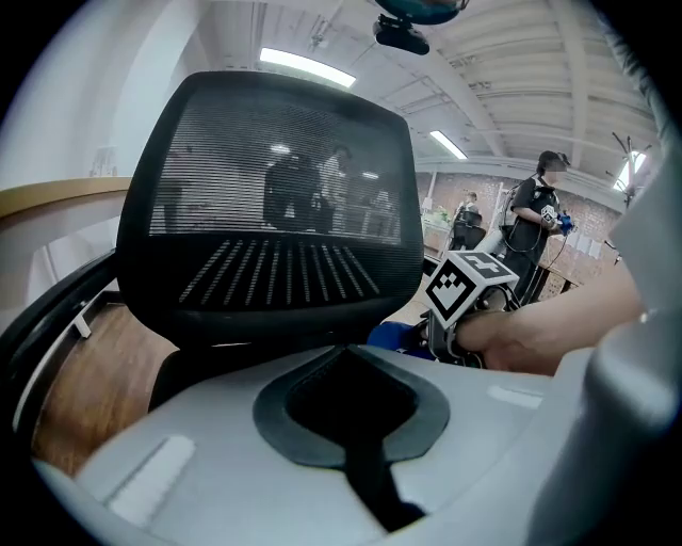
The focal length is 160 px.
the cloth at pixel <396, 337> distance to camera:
0.271 metres
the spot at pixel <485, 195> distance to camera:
3.060 metres
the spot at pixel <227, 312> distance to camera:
0.208 metres
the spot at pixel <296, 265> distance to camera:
0.237 metres
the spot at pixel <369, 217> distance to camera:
0.263 metres
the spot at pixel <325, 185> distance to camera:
0.234 metres
